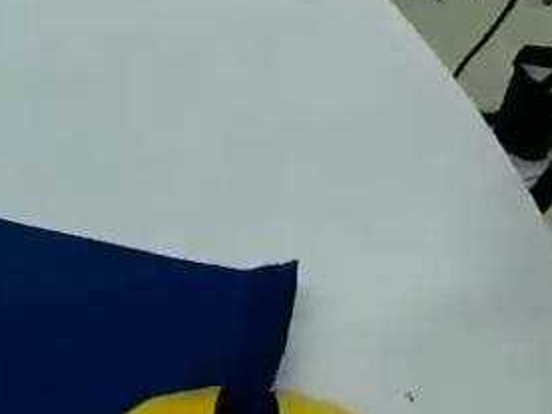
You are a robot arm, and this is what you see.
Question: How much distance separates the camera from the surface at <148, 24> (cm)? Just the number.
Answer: 26.1

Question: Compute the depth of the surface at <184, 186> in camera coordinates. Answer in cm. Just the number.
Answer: 18.1

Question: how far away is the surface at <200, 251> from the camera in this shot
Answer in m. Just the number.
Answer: 0.163

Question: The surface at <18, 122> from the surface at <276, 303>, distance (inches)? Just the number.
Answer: 7.2

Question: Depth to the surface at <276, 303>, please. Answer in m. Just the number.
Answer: 0.143

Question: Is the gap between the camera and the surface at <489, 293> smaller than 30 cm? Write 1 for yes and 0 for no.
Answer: 1

